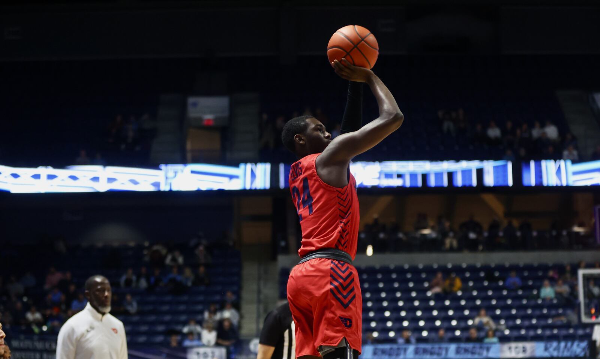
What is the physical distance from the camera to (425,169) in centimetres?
1831

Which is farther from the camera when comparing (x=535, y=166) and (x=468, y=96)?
(x=468, y=96)

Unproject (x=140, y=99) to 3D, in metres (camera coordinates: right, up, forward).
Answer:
(-5.51, 2.77, 24.11)

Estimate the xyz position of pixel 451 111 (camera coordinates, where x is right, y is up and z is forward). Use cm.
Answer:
(485, 218, 2230)

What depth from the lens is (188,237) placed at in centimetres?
2342

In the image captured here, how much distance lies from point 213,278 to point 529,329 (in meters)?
8.12

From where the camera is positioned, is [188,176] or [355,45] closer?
[355,45]

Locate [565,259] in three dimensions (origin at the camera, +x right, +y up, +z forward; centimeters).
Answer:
(727, -219, 1906)

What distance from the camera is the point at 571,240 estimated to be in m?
18.9

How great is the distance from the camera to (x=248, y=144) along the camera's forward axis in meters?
21.9

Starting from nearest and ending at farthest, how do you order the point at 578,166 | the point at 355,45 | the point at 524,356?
the point at 355,45, the point at 524,356, the point at 578,166

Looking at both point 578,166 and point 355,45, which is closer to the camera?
point 355,45

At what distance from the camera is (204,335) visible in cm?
1491

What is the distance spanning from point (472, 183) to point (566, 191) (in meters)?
2.42

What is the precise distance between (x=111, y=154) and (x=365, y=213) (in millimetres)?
8321

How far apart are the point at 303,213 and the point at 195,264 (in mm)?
16266

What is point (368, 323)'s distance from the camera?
1586cm

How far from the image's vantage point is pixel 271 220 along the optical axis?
72.4ft

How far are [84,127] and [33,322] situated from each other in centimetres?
826

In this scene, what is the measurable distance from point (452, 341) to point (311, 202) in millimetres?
11969

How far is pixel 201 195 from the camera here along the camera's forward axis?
18453 millimetres

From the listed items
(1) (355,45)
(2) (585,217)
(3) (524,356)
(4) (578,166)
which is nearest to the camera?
(1) (355,45)

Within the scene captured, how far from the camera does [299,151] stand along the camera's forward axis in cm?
342
